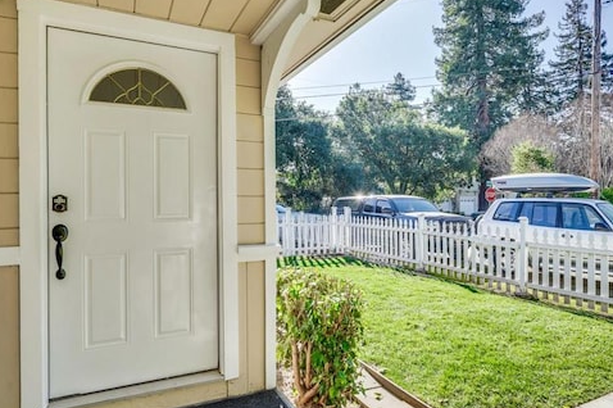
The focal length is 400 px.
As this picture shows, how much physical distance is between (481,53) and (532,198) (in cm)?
1533

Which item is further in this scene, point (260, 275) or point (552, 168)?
point (552, 168)

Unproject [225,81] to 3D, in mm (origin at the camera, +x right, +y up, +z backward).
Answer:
(-480, 735, -2468)

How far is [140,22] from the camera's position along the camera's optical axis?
2.28m

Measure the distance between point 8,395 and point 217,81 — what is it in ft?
6.34

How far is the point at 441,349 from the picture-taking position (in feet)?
10.8

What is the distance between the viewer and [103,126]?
89.6 inches

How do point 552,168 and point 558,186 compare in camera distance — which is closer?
point 558,186

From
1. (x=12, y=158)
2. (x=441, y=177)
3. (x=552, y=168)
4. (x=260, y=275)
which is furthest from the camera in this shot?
(x=441, y=177)

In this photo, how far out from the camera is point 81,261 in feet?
7.31

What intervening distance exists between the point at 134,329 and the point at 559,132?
17802 mm

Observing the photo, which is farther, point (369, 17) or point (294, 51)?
point (294, 51)

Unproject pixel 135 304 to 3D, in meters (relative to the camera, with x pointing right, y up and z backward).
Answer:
(-0.94, -0.56, -2.32)

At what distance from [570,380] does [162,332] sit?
2.76 meters

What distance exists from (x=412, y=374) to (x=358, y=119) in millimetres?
15942

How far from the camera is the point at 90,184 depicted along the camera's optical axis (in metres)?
2.25

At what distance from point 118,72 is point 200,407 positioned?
6.32ft

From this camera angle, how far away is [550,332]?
11.9 ft

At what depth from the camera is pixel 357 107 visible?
18409mm

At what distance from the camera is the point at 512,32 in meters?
18.2

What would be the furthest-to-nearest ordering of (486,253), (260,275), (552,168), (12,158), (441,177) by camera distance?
(441,177)
(552,168)
(486,253)
(260,275)
(12,158)

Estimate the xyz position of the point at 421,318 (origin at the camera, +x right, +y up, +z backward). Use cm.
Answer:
(121, -120, -412)

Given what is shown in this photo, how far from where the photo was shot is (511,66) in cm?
1823
